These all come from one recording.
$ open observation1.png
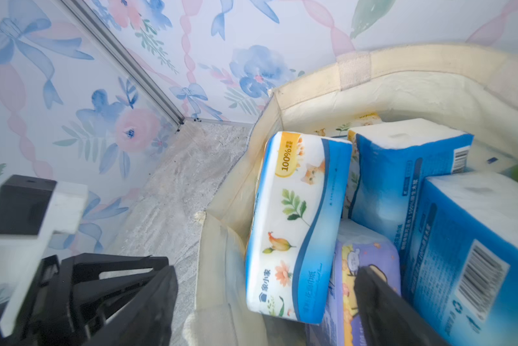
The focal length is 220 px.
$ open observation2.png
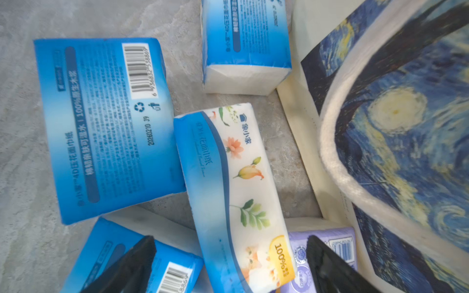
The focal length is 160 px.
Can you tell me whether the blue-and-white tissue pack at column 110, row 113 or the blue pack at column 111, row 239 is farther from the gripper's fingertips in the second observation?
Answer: blue-and-white tissue pack
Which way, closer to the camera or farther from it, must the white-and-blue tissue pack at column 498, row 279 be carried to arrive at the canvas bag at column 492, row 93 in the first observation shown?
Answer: farther
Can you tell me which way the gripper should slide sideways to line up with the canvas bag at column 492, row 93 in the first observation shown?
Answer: right
